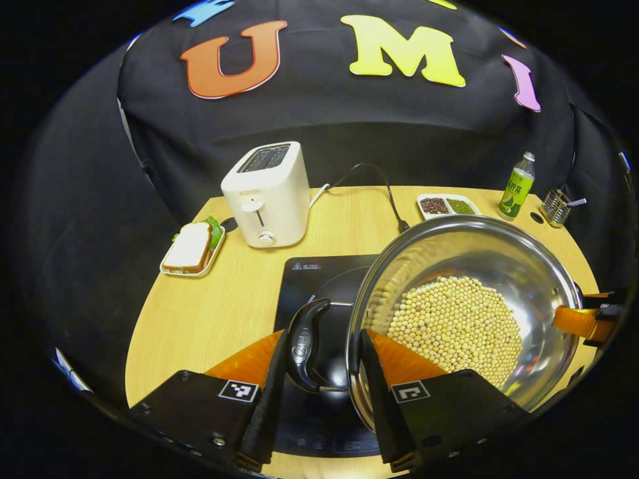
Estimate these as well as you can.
- the spot at (257, 133) camera depth: 48.3 cm
- depth of the black cooktop at pixel (313, 276): 28.7 cm
- the spot at (397, 130) z distance from camera: 47.4 cm
- the spot at (417, 299) range from camera: 19.7 cm
- more remote of the spot at (253, 243) and the spot at (422, 168): the spot at (422, 168)
- the spot at (421, 366) depth (from camera): 7.8 cm
- the spot at (241, 309) camera depth: 30.1 cm
